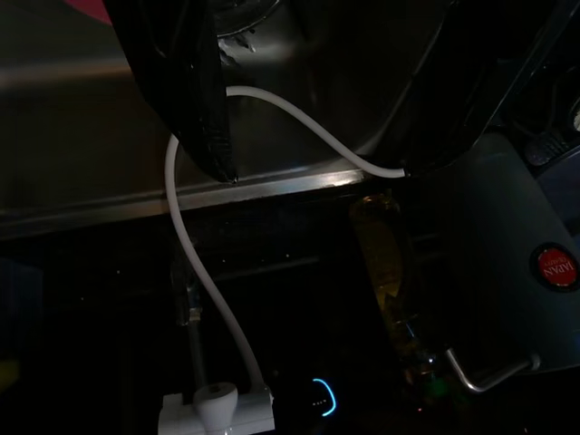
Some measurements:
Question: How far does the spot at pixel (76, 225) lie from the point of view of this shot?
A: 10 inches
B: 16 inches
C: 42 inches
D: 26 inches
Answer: B

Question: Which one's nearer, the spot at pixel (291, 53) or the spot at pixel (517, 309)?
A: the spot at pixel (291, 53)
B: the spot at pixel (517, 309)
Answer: B

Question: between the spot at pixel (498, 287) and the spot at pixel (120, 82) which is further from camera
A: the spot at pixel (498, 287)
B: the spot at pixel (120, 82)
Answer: B

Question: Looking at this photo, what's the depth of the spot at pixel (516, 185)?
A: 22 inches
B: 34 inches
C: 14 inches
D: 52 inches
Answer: C

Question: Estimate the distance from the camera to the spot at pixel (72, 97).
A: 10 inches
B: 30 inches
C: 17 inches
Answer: C

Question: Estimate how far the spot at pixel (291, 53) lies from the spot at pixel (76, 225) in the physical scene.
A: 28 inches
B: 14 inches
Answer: B

